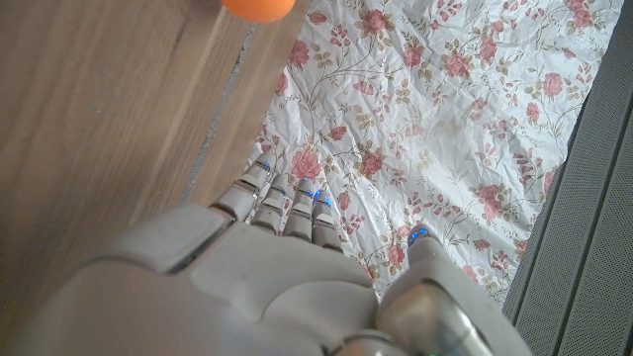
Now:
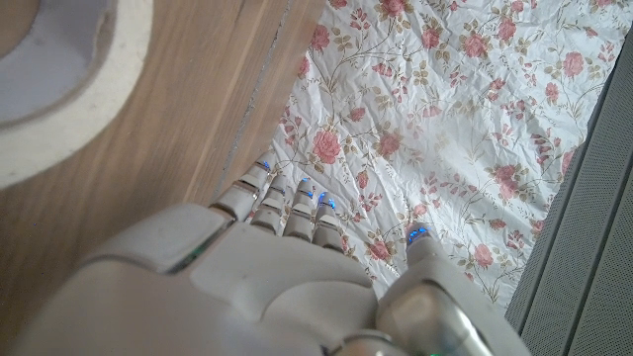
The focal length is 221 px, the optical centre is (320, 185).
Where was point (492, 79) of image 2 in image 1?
[474, 99]
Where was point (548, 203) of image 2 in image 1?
[531, 223]
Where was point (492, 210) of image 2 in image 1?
[476, 230]
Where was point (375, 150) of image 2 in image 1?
[357, 170]
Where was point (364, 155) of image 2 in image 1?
[345, 175]
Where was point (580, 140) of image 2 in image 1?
[560, 160]
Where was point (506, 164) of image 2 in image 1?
[490, 184]
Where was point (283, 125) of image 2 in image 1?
[260, 144]
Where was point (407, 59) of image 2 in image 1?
[389, 77]
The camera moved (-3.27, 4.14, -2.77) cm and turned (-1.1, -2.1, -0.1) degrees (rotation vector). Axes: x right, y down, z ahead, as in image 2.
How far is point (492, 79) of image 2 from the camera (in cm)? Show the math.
Same point in image 1: (474, 99)
Lens distortion: small, but non-square pixels can throw off triangulation
Depth ≈ 60.0 cm
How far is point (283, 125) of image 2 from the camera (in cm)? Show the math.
Same point in image 1: (260, 144)
Lens distortion: small
Corrected for the turn = (260, 144) rotated by (1.1, 2.1, 0.1) degrees = (268, 140)
Shift in x = 268 - 283 = -15 px
Pixels from centre = 268 - 320 = -52 px
Depth = (focal length × move right - pixels from centre × move ahead) / shift = (221 × (-3.27) - (-52) × (-2.77)) / (-15) = (-722.67 - 144.04) / (-15) = -866.71 / (-15) = 57.8 cm
